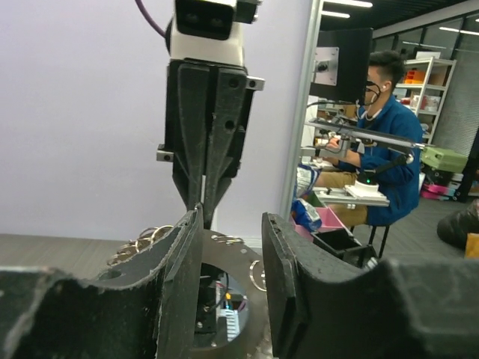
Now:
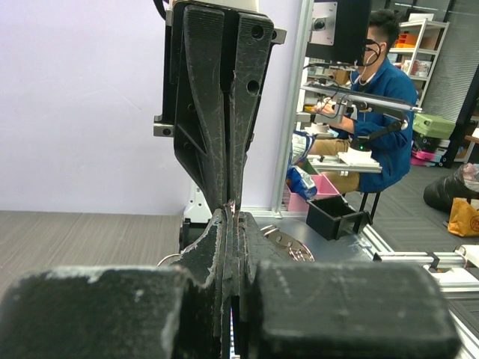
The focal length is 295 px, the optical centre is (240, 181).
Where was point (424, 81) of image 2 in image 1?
[434, 116]
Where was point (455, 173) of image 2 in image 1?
[468, 207]
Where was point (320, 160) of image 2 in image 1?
[327, 192]
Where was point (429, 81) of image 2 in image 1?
[439, 115]
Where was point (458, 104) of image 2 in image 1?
[470, 138]
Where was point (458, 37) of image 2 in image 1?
[466, 74]
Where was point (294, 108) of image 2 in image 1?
[298, 143]
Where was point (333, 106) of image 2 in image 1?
[337, 141]
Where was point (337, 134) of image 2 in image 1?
[344, 167]
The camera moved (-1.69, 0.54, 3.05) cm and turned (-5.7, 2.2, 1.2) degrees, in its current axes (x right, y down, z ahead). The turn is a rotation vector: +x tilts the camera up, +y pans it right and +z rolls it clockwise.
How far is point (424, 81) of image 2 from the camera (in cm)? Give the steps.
Same point in image 1: (434, 116)
Lens distortion: small
With the camera's turn undone = (434, 116) rotated by (5.7, -2.2, -1.2) degrees = (422, 82)
Shift in x = 422 - 424 = -2 px, too small to triangulate
Depth by eye: about 440.7 cm
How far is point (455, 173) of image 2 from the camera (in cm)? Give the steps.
Same point in image 1: (468, 207)
Lens distortion: small
With the camera's turn undone = (468, 207) rotated by (5.7, -2.2, -1.2) degrees = (450, 173)
Shift in x = 450 - 455 = -5 px, too small to triangulate
Depth by eye: about 284.1 cm
